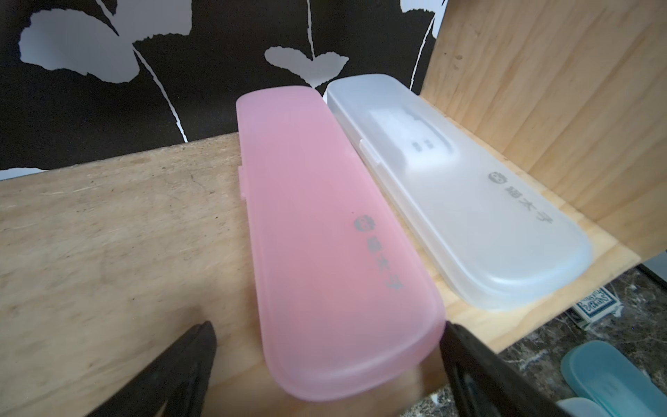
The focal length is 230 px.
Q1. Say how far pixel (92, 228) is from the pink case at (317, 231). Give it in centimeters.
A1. about 13.2 cm

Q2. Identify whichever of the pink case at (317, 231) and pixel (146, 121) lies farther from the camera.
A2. pixel (146, 121)

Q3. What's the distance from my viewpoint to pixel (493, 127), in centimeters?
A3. about 18.7 cm

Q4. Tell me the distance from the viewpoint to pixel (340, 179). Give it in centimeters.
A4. about 13.6 cm

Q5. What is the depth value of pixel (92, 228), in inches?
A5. about 5.3 in

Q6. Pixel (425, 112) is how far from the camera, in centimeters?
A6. about 18.8 cm

